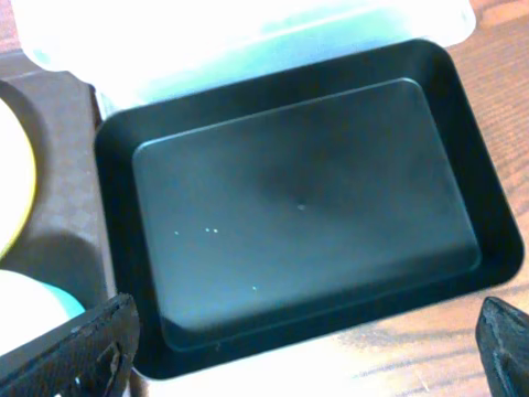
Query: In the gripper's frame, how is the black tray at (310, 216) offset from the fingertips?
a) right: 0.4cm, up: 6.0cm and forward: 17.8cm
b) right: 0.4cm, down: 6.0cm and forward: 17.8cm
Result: b
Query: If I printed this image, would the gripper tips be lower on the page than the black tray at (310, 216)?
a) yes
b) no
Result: a
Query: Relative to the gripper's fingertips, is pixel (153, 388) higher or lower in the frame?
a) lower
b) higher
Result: a
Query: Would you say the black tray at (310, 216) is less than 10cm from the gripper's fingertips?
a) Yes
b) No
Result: b
